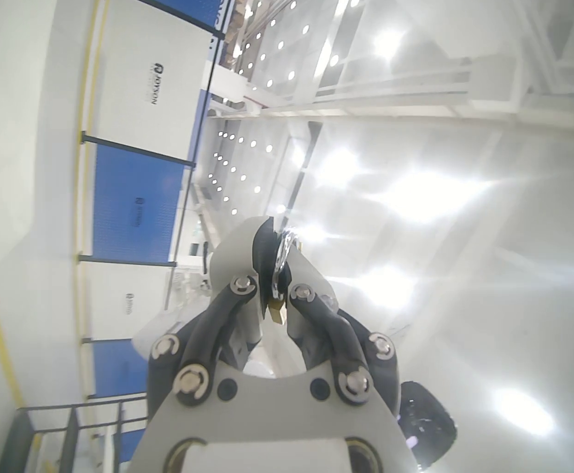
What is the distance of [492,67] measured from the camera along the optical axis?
9.578 feet

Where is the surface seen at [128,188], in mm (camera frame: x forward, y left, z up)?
(2505, 1889, 575)

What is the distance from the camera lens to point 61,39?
130.1 cm

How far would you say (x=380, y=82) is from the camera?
5.47 metres

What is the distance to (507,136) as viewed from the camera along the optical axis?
3883mm

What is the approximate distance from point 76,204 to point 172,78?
5.788ft

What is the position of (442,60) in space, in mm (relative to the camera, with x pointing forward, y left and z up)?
(4223, -3145, 3563)

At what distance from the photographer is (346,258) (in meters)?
6.71

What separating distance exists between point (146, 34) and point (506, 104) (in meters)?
4.73

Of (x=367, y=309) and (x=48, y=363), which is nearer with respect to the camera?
(x=48, y=363)

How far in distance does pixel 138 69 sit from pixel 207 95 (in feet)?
2.32

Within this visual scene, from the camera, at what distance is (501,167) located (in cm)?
397.8

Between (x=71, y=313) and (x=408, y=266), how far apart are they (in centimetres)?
631.1

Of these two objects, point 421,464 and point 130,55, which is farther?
point 130,55

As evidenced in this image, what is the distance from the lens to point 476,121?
13.928ft

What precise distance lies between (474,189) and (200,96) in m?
5.16

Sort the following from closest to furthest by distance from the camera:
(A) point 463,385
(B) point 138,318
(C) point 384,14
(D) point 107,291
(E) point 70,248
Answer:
1. (E) point 70,248
2. (D) point 107,291
3. (B) point 138,318
4. (A) point 463,385
5. (C) point 384,14

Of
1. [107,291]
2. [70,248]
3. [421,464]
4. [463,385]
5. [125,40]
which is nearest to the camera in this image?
[421,464]

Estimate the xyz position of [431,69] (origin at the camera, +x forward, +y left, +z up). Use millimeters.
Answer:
(4422, -3030, 3484)

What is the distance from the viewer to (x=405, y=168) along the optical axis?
5.49 m

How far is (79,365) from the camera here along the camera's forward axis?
121.45 inches

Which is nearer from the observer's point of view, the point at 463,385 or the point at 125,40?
the point at 125,40

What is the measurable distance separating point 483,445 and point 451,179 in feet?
16.86
